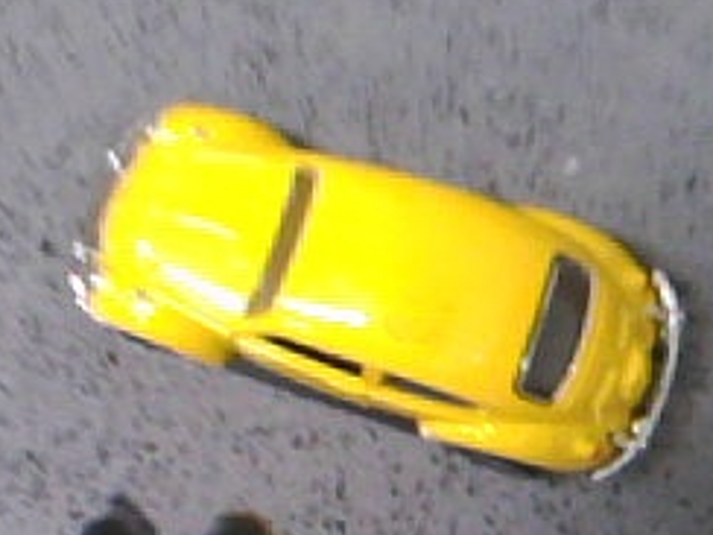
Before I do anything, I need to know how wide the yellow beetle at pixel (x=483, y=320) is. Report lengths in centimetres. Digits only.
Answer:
4
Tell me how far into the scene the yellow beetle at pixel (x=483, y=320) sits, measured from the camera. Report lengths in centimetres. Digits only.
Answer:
24
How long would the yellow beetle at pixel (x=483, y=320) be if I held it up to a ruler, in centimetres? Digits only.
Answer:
11
